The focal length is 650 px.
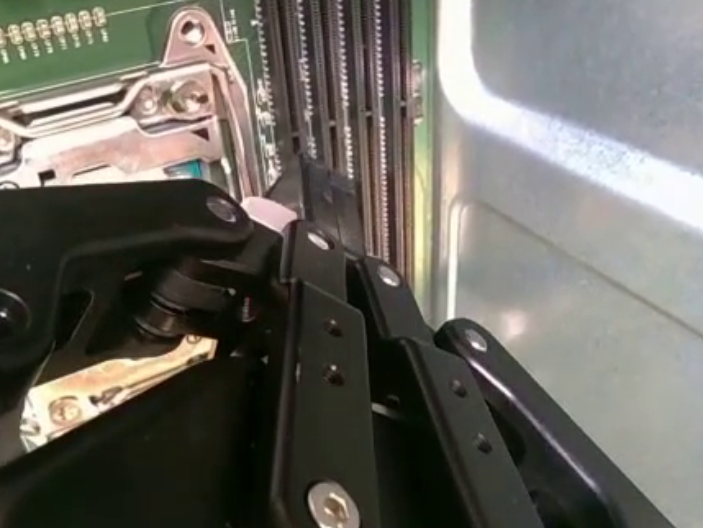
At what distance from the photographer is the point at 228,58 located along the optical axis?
5.44 inches

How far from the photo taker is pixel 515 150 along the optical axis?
0.522ft

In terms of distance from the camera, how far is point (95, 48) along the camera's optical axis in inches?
4.87

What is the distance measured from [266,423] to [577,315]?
0.106 m

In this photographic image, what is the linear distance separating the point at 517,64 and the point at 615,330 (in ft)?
0.211

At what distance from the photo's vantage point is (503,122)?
0.161 meters

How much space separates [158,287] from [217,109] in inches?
2.22

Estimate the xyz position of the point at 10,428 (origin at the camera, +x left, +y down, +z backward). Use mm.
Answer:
(36, 18, -67)

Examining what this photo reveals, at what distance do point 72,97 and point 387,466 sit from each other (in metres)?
0.093

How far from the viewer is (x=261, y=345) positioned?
9.9 centimetres

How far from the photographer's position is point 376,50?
157 millimetres

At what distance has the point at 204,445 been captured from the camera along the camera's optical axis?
73mm

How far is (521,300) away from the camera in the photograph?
0.582 feet

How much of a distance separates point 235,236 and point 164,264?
1.2 cm

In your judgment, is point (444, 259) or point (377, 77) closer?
point (377, 77)

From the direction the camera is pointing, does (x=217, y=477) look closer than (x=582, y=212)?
Yes

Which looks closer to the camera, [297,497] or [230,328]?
[297,497]

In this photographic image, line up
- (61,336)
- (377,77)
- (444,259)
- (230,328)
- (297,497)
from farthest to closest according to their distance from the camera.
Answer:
(444,259) → (377,77) → (230,328) → (61,336) → (297,497)

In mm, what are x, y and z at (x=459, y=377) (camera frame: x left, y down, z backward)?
(-16, 17, -98)

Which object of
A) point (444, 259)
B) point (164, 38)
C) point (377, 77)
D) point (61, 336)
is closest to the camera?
point (61, 336)

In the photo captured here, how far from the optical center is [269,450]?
0.069 meters

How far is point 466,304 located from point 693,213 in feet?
0.280

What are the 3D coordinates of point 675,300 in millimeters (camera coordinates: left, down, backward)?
(-63, 7, -133)
